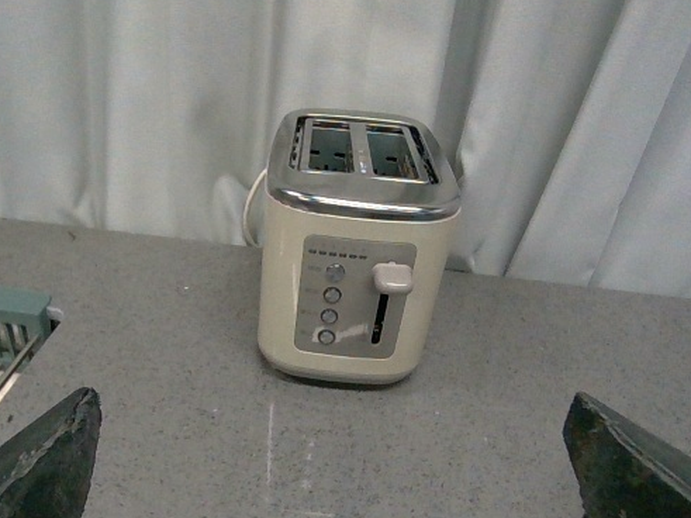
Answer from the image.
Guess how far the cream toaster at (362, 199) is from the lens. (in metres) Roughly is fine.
Around 0.40 metres
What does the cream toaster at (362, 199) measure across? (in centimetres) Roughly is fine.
Around 14 centimetres
